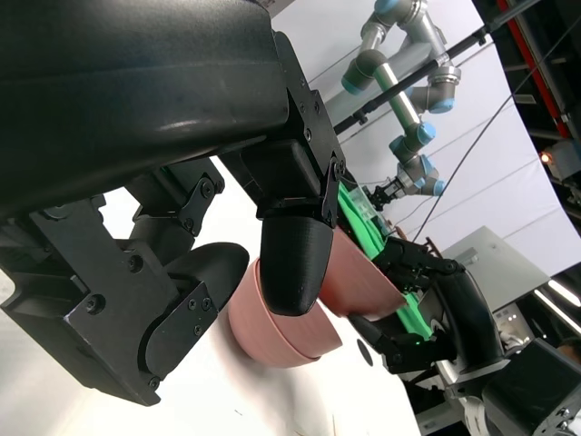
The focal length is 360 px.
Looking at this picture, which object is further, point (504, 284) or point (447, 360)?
point (504, 284)

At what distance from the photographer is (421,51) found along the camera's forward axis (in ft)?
5.47

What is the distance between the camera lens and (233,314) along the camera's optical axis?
33.4cm

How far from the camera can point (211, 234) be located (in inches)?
17.37

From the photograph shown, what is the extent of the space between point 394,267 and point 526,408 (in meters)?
0.15

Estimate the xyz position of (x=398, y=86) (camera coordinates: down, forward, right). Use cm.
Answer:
(-33.6, 91.8, 26.5)

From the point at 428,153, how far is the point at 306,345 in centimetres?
209.3

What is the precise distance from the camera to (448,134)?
2.15 metres

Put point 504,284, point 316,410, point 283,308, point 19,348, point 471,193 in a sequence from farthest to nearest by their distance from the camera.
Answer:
1. point 471,193
2. point 504,284
3. point 316,410
4. point 19,348
5. point 283,308

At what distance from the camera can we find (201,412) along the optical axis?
25.7 centimetres

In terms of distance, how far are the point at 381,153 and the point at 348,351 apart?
5.279 ft

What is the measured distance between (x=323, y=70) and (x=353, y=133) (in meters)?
0.39

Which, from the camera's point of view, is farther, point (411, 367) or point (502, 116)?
point (502, 116)

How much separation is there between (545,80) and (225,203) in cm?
452.6

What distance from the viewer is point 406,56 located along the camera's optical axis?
167.8 centimetres

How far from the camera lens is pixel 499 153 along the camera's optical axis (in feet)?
7.13

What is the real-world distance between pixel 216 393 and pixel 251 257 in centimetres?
24.4

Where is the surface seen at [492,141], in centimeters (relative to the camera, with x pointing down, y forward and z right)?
(-46.3, 215.2, 118.7)

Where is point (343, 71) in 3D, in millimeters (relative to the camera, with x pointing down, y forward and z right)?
(-822, 2009, 270)

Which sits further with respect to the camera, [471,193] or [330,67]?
[471,193]

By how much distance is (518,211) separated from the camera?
2.29 metres

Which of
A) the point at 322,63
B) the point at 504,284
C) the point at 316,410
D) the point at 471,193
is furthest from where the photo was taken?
the point at 471,193

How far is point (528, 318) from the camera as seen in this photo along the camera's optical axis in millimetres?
4020
